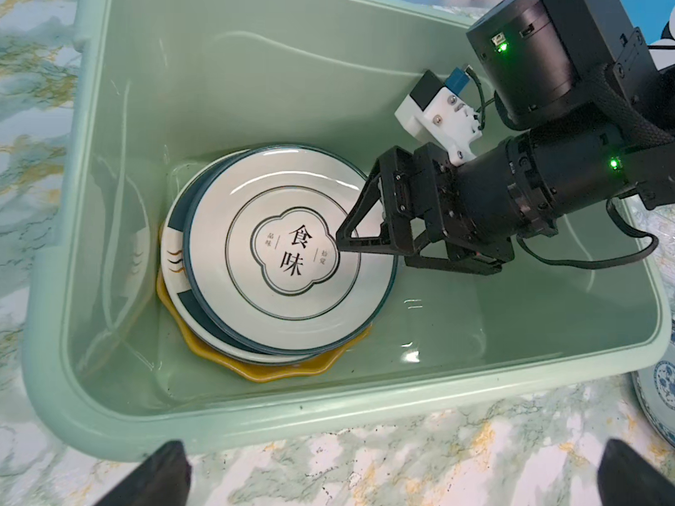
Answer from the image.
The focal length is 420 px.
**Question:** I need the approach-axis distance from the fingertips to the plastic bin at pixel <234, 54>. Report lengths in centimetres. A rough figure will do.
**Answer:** 26 cm from the fingertips.

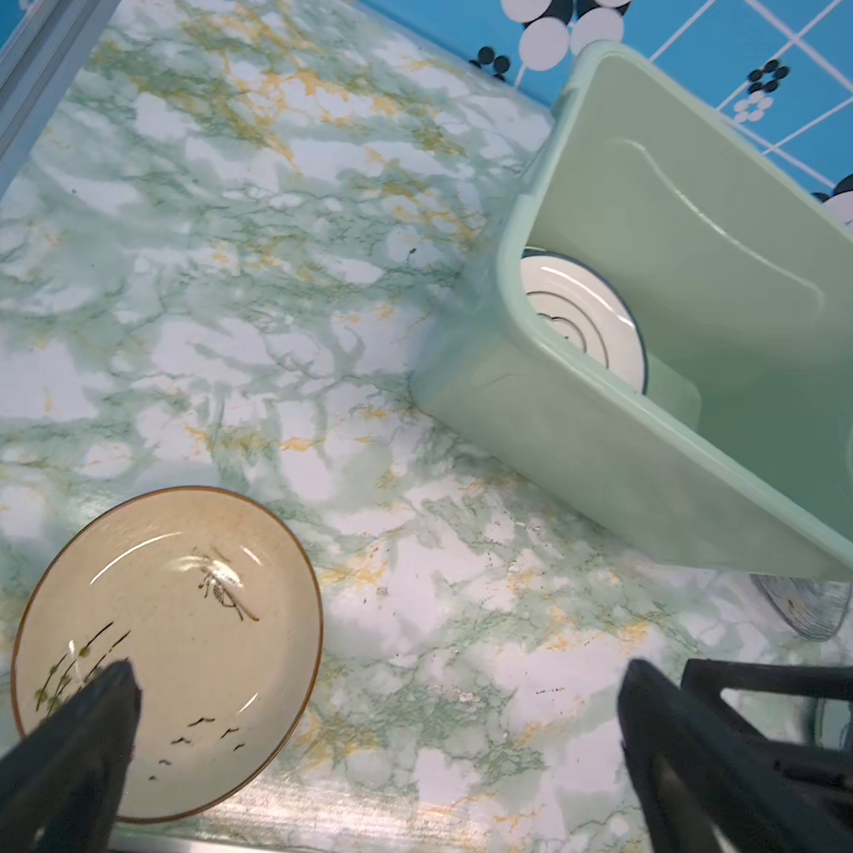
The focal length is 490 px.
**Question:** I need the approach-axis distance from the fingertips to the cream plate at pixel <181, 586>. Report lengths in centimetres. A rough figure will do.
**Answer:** 19 cm from the fingertips.

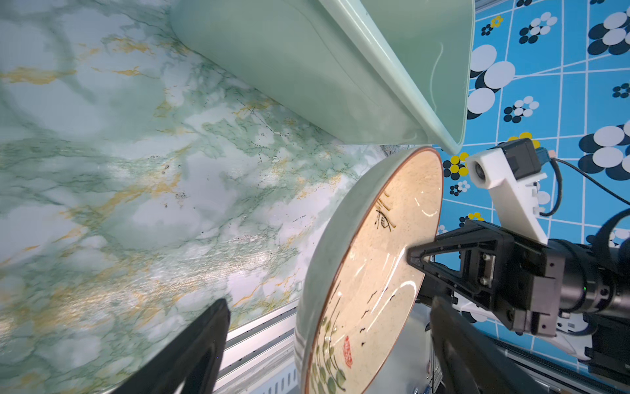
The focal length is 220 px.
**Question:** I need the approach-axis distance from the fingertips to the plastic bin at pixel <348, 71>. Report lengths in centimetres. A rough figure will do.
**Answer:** 14 cm from the fingertips.

